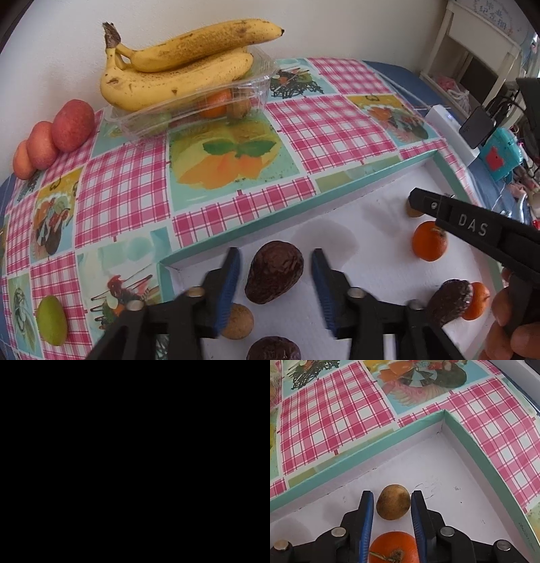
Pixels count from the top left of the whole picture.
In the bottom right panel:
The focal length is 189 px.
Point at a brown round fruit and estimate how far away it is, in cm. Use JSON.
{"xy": [393, 506], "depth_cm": 12.1}
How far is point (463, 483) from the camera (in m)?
0.14
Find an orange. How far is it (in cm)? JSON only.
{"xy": [394, 556], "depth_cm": 9.7}
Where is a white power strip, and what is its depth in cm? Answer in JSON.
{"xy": [523, 366], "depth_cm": 15.5}
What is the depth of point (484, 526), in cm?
12.1
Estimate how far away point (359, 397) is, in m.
0.19
